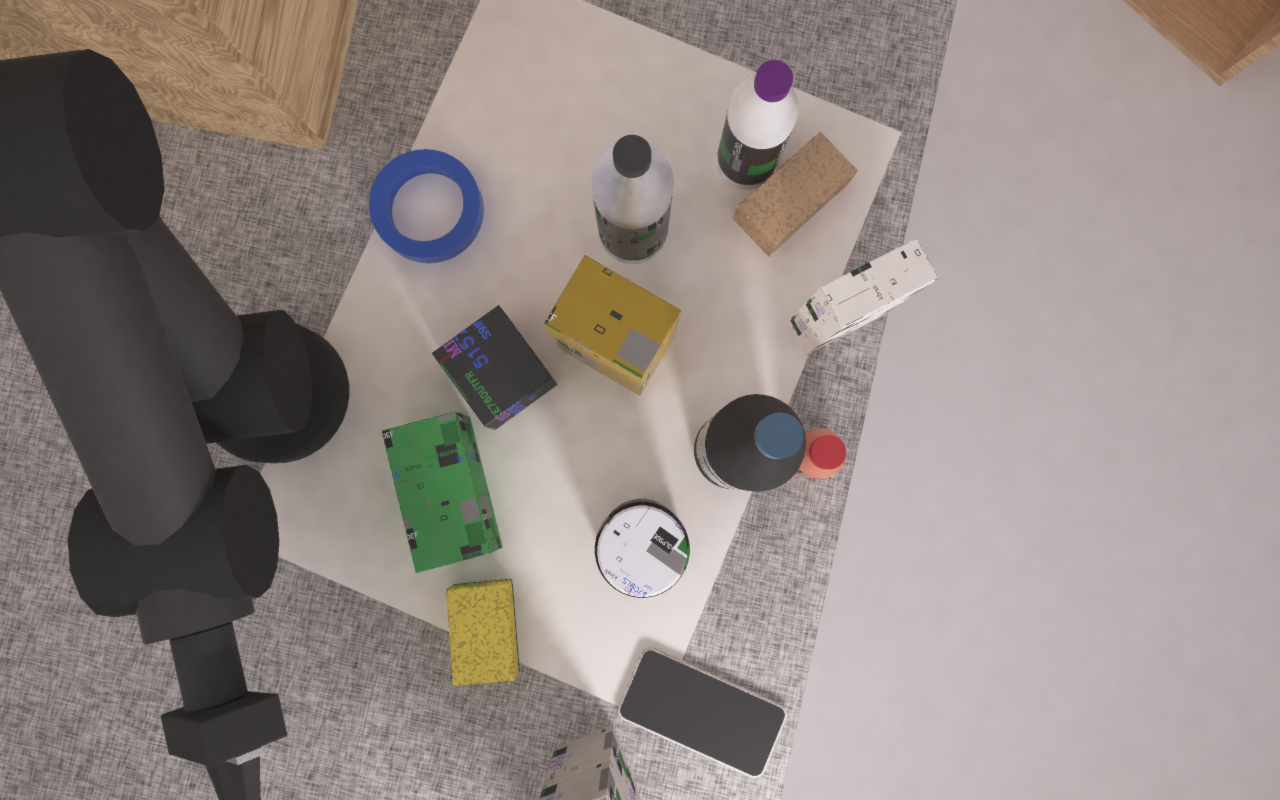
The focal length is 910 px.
Prompt: Which sits in front relative to the camera, the spot at pixel (701, 93) or the box at (612, 325)?
Response: the box at (612, 325)

Prompt: For this image, determine the depth of the phone at (702, 712). A rough figure will do.
Response: approx. 34 in

Prompt: I'd like the distance from the camera to the spot at pixel (611, 742). A rough figure will do.
Response: approx. 32 in

Prompt: How far away does the spot at pixel (631, 774) sit from the point where this was shot? A rough figure will do.
Response: approx. 34 in

Prompt: Is the spot at pixel (1043, 548) nearer the camera than the spot at pixel (497, 365), or is it the reverse?
Response: the spot at pixel (497, 365)

